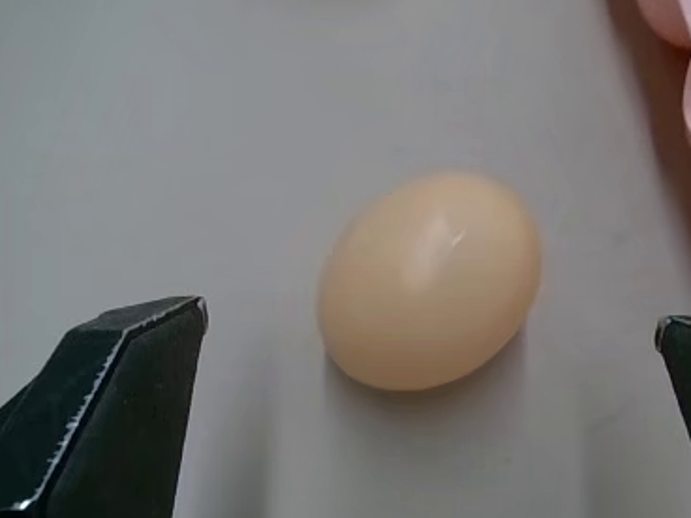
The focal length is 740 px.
Between point 166,346 and point 385,485, what's closest to the camera? -> point 166,346
Between point 353,333 and point 278,342, what's closest to the camera? -> point 353,333
Between point 402,207 and point 79,340, what's closest to the camera? -> point 79,340
Guess how far point 569,449 is from the lens. [cm] -> 15.3
Could you tell me how far apart point 569,449 and point 166,346 really are? [cm] -> 10.0
